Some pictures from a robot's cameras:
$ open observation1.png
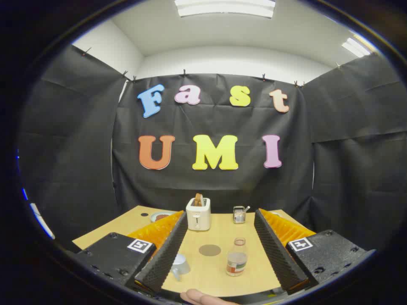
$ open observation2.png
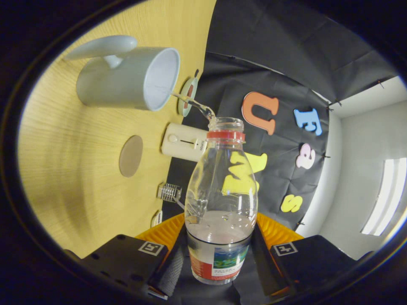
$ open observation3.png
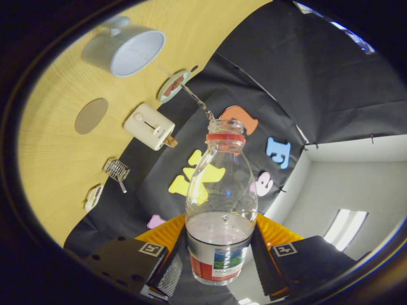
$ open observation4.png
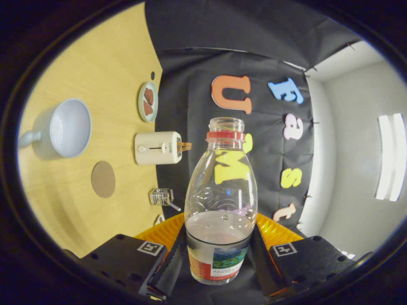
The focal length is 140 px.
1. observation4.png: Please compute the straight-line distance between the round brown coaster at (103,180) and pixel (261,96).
It comes to 107.4 centimeters.
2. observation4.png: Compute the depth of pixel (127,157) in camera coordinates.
Depth: 39.7 centimeters.
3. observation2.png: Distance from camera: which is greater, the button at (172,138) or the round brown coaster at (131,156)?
Farther: the button
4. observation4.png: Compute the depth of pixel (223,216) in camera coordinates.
The camera is 8.4 centimeters from pixel (223,216).
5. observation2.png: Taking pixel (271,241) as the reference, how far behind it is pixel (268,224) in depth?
Close to 2.5 centimeters.
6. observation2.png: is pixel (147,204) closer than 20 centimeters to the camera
No.
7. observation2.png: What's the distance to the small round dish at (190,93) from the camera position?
Estimated at 55.9 centimeters.
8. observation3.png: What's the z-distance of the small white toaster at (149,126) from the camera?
The camera is 41.9 centimeters from the small white toaster at (149,126).
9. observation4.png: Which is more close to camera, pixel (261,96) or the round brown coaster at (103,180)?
It looks like the round brown coaster at (103,180) is nearer.
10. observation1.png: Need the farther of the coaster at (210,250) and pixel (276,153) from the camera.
That's pixel (276,153).
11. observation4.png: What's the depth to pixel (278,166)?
Roughly 100.1 centimeters from the viewpoint.
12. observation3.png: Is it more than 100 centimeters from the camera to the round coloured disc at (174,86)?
No.
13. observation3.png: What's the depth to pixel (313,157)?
Looks like 151.8 centimeters.
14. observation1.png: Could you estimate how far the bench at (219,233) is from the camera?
Its depth is about 59.4 centimeters.
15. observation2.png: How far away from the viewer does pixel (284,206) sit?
Roughly 101.1 centimeters from the viewpoint.
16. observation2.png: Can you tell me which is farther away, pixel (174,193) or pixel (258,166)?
My answer is pixel (258,166).
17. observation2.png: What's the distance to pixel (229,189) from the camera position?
Estimated at 9.0 centimeters.
